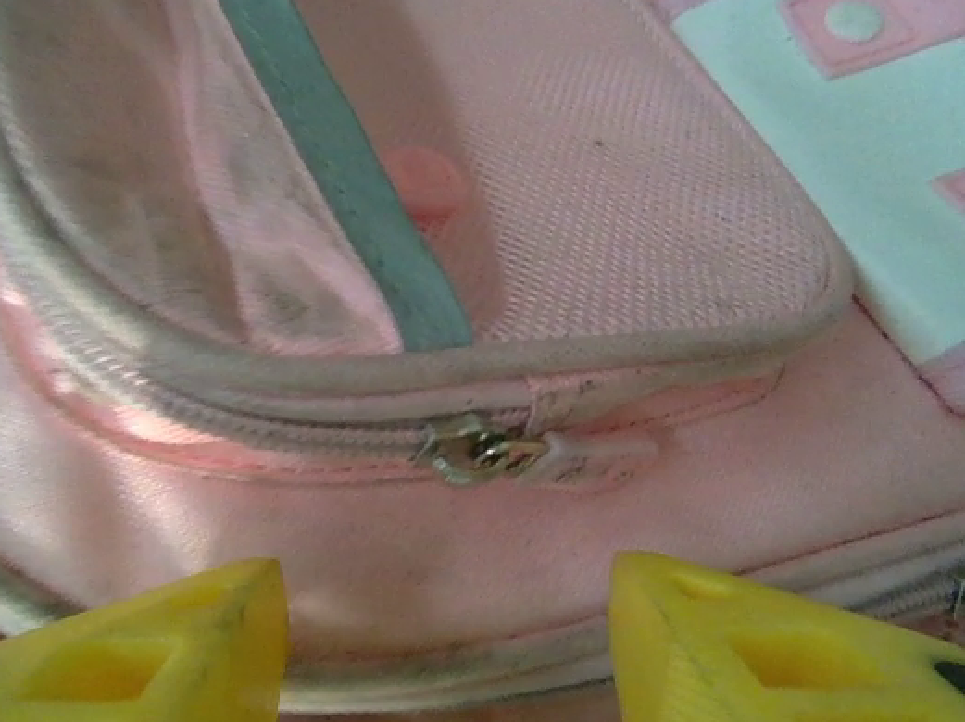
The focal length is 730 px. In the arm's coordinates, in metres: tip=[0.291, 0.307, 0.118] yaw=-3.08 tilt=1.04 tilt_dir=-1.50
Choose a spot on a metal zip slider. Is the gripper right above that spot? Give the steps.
Metal zip slider: pixel (467, 450)
Where the gripper would land: (444, 611)
Offset right in the picture ≈ 0.004 m
Offset up in the picture ≈ 0.017 m
Picture right, in the arm's axes = (cos(yaw), sin(yaw)) = (cos(-3.08), sin(-3.08)) = (-0.998, -0.062)
Picture up, in the arm's axes = (-sin(yaw), cos(yaw)) = (0.062, -0.998)
Move = offset right · picture right + offset up · picture up = 0.004 · (-0.998, -0.062) + 0.017 · (0.062, -0.998) = (-0.003, -0.017) m
New position = tip + move = (0.291, 0.307) + (-0.003, -0.017) = (0.288, 0.290) m
Distance to move = √((-0.003)² + (-0.017)²) = 0.017 m
Lined up (within 0.02 m)? 0.017 < 0.02, so yes
